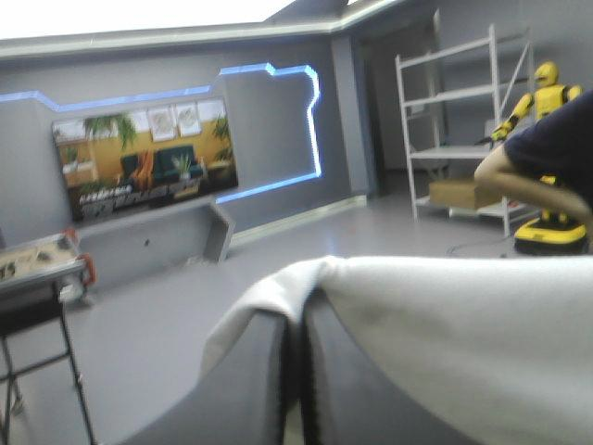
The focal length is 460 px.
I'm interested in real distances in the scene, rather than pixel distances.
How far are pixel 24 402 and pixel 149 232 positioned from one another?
2.42 metres

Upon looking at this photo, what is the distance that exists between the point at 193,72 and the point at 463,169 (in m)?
3.37

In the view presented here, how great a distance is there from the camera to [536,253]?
3.62 meters

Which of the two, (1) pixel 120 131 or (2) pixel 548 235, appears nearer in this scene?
(2) pixel 548 235

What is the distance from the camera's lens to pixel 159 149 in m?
5.17

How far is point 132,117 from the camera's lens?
501.7 centimetres

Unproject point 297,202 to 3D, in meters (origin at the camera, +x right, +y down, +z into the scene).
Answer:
(0.069, 0.038, 6.085)

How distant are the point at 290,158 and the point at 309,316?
5955mm

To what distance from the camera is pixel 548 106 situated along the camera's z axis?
3570 millimetres

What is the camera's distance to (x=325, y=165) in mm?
6299

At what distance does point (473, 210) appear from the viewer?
15.906ft

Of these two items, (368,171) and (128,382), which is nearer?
(128,382)

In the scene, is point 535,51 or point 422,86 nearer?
point 535,51

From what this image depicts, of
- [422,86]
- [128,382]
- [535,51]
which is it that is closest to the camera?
[128,382]

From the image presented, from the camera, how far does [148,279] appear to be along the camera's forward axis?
195.79 inches

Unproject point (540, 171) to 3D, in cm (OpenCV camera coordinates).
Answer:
(62.4, -7.0, 116.4)

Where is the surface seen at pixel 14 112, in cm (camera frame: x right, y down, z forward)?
(-275.7, -86.4, 458.8)

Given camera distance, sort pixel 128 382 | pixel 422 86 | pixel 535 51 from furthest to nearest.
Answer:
1. pixel 422 86
2. pixel 535 51
3. pixel 128 382

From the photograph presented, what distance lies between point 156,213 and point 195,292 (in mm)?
1259

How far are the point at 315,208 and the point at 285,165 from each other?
73.0cm

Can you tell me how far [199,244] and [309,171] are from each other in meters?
1.78

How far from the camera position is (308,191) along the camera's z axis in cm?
615.4

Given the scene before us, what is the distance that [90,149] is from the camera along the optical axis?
483.6cm
